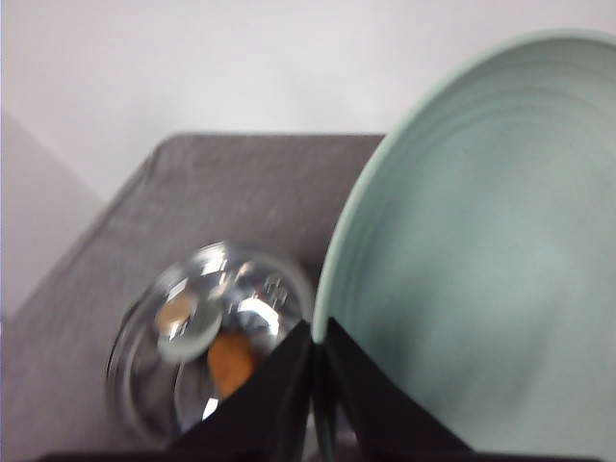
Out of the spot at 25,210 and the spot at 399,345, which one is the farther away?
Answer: the spot at 25,210
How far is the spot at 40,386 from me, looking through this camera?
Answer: 68.7cm
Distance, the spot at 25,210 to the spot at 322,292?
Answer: 157.2cm
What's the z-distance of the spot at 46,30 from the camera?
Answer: 95.0cm
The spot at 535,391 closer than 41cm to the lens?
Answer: yes
